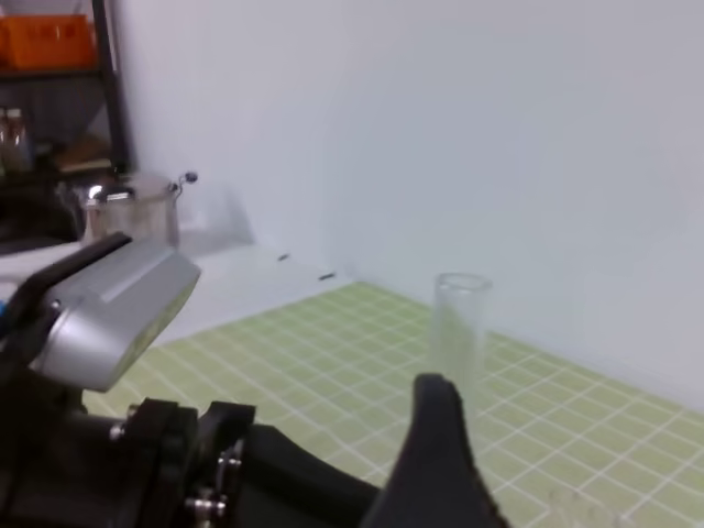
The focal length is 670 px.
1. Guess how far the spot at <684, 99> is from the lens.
It's about 68.2 cm away.
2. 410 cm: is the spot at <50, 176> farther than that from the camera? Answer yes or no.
No
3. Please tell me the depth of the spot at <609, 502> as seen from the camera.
About 61.5 cm from the camera.
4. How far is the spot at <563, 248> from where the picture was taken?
It's 84.2 cm away.
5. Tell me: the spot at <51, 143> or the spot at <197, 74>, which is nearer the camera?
That's the spot at <197, 74>.
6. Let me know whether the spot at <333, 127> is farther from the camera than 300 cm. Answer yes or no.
No
